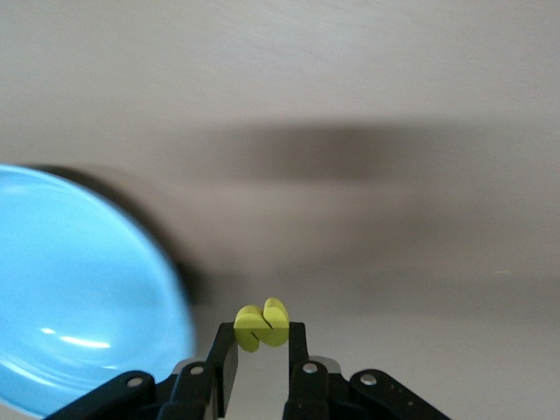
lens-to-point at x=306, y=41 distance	16.3 cm
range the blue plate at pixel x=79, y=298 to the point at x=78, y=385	7.6 cm
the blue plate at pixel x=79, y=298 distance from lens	23.0 cm
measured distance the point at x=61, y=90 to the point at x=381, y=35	17.2 cm
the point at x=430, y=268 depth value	19.8 cm
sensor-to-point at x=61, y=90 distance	18.6 cm
